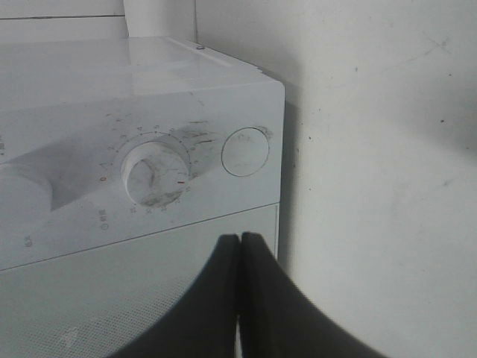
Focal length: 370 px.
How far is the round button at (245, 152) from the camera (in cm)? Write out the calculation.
Actual size ≈ 3.4 cm
Edges: (245, 128), (245, 176)
Size in pixels = 176 - 128 = 48 px
Distance from the camera = focal length * actual size / size in pixels = 370 * 3.4 / 48 = 26.2 cm
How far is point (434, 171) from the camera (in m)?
0.168
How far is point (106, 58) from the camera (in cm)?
32.7
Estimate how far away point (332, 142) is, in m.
0.237
